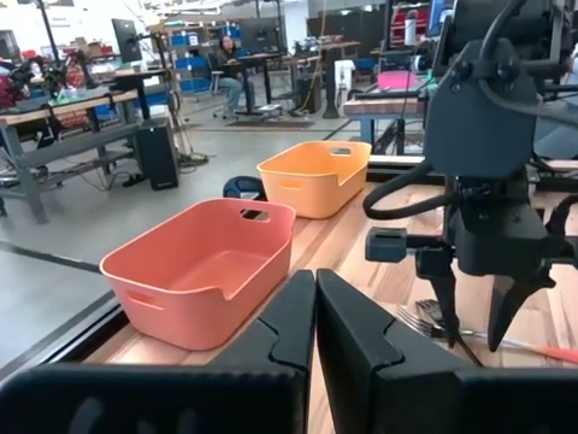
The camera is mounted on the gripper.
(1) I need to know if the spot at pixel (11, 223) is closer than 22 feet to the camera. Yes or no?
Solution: Yes
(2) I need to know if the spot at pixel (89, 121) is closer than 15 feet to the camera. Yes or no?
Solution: Yes
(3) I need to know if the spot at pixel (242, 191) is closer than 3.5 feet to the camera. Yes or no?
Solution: Yes
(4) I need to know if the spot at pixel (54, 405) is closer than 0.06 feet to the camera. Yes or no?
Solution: No
